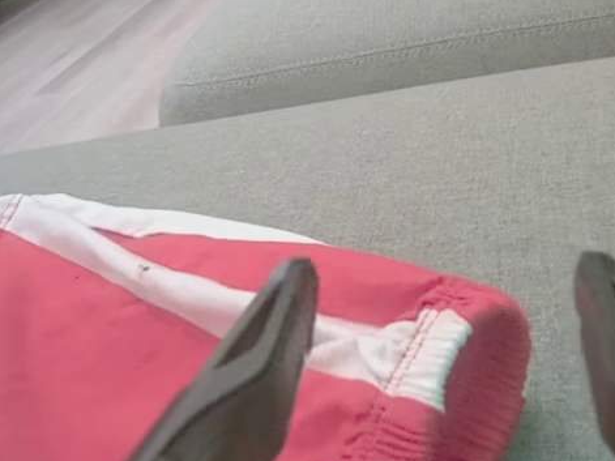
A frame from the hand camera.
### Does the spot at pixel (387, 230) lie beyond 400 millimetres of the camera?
no

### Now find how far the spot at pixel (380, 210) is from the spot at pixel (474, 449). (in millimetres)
My estimate is 139 millimetres.

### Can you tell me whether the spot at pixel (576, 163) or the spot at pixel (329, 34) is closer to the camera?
The spot at pixel (576, 163), it seems.

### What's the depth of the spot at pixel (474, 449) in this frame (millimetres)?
Roughly 145 millimetres.

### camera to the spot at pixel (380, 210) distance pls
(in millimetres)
270 millimetres.

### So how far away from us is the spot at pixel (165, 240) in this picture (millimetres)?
I'd say 270 millimetres.

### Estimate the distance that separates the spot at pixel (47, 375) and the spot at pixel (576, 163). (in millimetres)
Looks like 212 millimetres.

